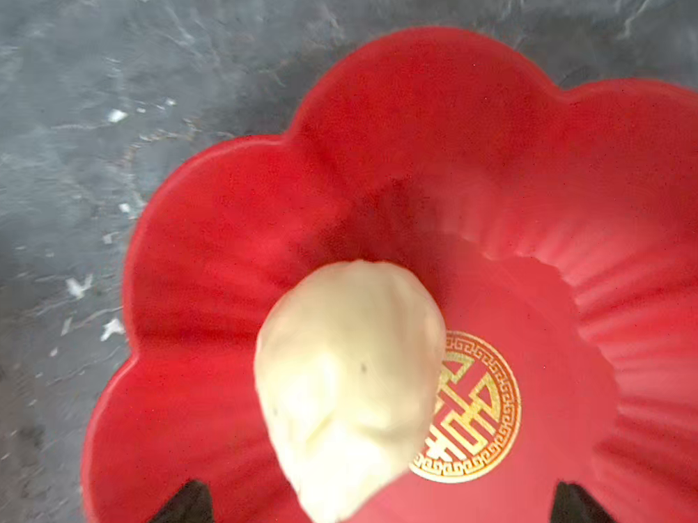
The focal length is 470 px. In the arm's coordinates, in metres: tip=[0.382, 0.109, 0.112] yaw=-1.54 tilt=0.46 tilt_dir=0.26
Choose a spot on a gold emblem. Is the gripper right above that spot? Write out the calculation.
Gold emblem: pixel (467, 407)
Spot straight below the gripper: (397, 413)
Error right in the image ≈ 0.025 m
Error up in the image ≈ -0.020 m
Image right, in the arm's axes = (cos(yaw), sin(yaw)) = (cos(-1.54), sin(-1.54)) = (0.031, -1.000)
Image up, in the arm's axes = (-sin(yaw), cos(yaw)) = (1.000, 0.031)
Move = error right × image right + error up × image up = 0.025 × (0.031, -1.000) + (-0.020) × (1.000, 0.031) = (-0.019, -0.026) m
Goal = tip + move = (0.382, 0.109) + (-0.019, -0.026) = (0.363, 0.083) m
Length of the move = √((-0.019)² + (-0.026)²) = 0.032 m
Lined up (within 0.02 m)? 0.032 ≥ 0.02, so no
